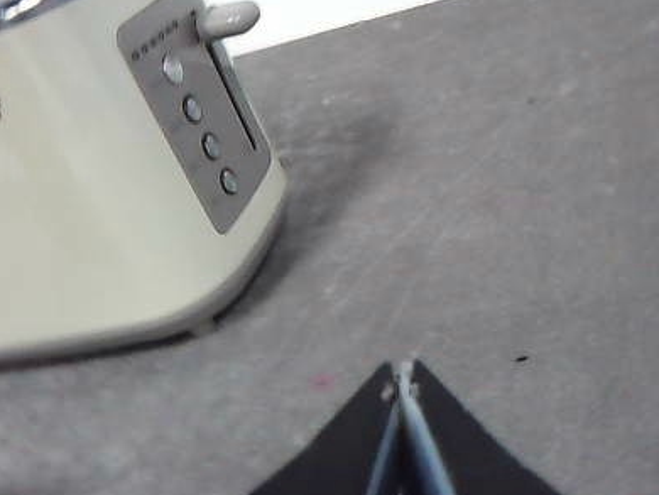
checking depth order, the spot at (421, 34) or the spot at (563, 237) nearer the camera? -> The spot at (563, 237) is closest.
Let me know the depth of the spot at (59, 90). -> I'd say 13in.
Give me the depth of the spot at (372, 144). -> 21in.
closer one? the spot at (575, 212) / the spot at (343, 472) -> The spot at (343, 472) is closest.
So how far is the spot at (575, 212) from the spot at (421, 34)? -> That's roughly 14in.
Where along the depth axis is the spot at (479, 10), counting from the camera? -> Roughly 27in.
